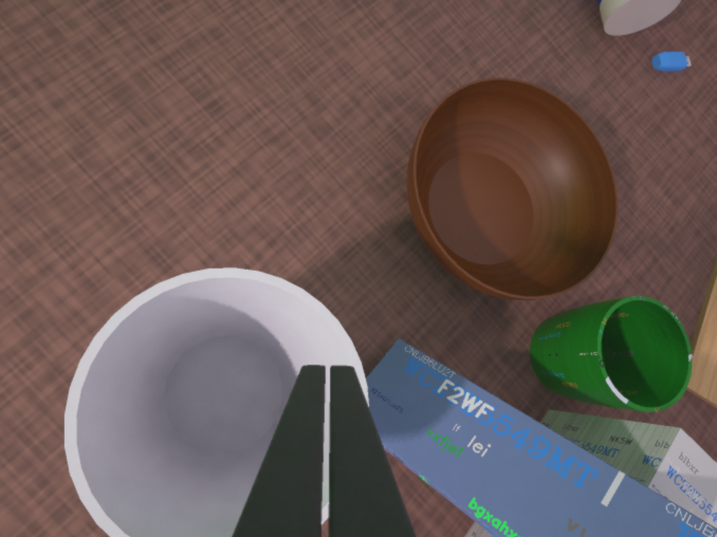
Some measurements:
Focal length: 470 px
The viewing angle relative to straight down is 20 deg.
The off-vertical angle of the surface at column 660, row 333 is 1 deg.
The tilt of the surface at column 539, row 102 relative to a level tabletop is 81 deg.
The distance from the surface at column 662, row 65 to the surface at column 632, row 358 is 22 cm.
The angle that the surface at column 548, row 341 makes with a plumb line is 6 deg.
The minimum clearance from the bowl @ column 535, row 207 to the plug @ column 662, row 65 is 13 cm.
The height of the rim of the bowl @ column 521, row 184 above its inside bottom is 4 cm.
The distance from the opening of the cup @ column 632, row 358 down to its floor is 5 cm.
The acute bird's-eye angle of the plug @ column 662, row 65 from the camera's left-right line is 10 deg.
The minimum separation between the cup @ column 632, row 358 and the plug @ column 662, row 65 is 19 cm.
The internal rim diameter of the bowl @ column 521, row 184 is 12 cm.
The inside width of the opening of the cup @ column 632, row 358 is 5 cm.
